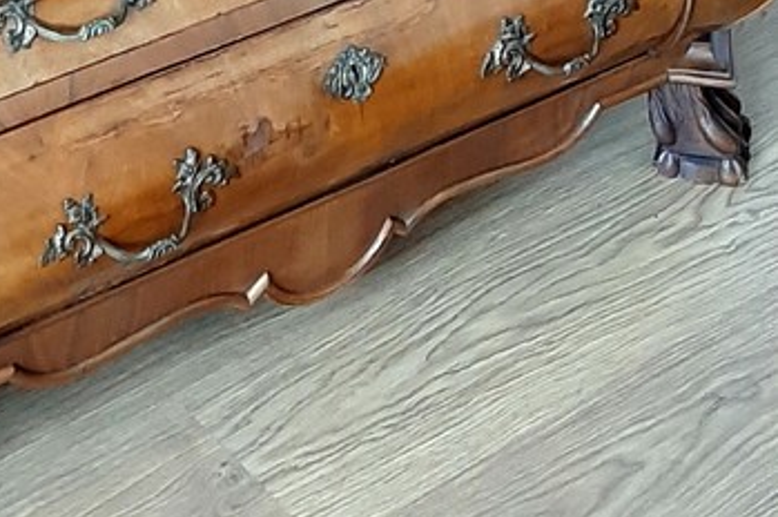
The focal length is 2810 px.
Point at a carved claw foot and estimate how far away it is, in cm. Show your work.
Location: (698, 134)
Endpoints: (656, 90), (743, 179)
Span in pixels = √((743 − 656)² + (179 − 90)²) = 124 px
Physical span ≈ 12.5 cm
Depth = focal length × physical span ÷ span in pixels = 2810 × 12.5 ÷ 124 = 283.3 cm
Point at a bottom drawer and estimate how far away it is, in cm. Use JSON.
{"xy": [302, 112], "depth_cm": 240.1}
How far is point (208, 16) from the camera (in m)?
2.339
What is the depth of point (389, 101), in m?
2.458
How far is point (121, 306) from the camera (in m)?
2.388
